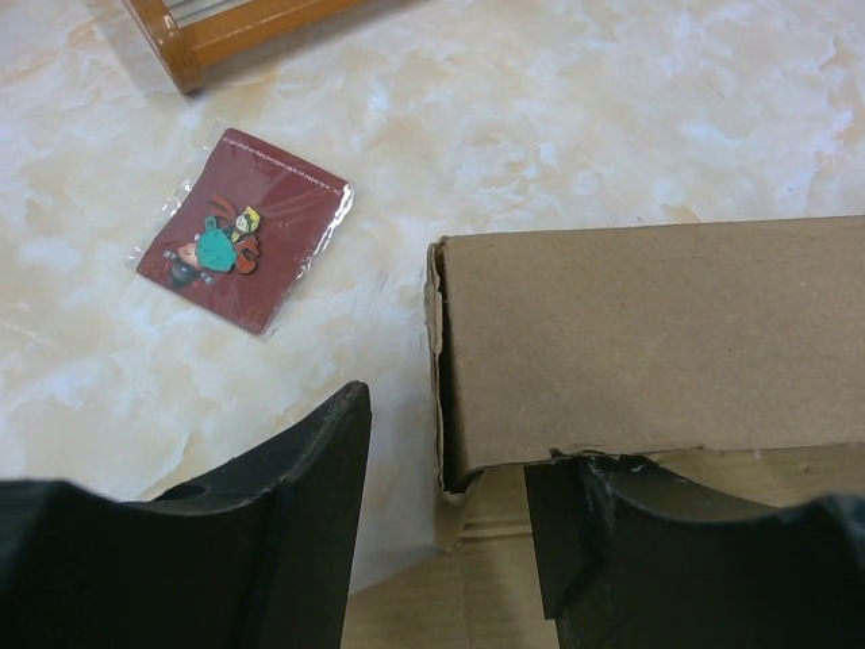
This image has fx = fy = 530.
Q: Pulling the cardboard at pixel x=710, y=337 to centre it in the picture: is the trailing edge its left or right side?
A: Right.
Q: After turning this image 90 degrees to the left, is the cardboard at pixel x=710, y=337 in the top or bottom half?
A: Top.
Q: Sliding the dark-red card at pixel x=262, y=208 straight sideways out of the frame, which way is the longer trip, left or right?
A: Right.
